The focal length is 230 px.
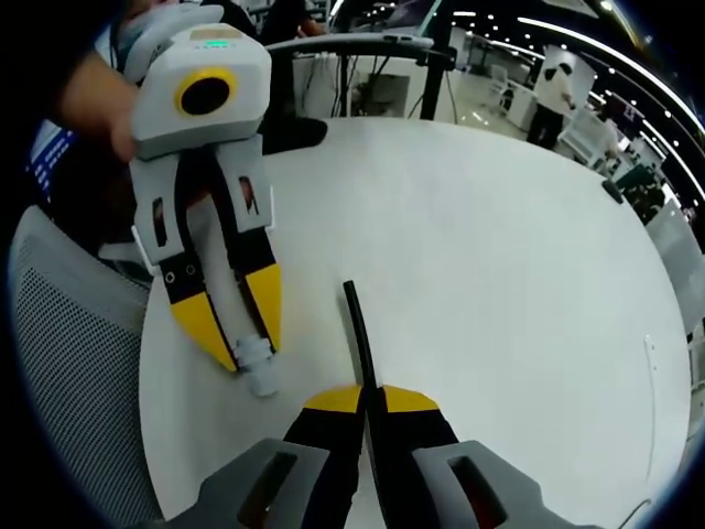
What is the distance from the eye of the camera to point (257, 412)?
109 mm

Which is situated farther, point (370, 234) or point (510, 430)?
point (370, 234)

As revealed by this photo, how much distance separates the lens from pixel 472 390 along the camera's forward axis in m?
0.123

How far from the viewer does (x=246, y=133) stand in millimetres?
107

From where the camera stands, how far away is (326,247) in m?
0.173

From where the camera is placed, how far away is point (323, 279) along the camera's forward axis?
0.520 feet

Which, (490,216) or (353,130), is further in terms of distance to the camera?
(353,130)

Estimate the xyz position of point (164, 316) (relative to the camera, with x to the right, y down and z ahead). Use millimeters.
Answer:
(-155, 33, 132)

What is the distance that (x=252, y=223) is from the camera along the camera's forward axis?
12.0 centimetres

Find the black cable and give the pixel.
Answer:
(355,324)

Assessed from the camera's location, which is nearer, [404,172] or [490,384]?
[490,384]

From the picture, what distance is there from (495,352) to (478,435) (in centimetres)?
5.9

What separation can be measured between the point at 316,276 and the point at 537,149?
0.547 m

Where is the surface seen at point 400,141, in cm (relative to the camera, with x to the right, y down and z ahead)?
(5.0, -17.7, 27.4)

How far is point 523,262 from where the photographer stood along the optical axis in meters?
0.179

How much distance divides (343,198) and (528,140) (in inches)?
149.04

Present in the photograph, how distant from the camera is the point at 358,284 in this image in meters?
0.158

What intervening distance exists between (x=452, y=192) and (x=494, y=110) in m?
4.646
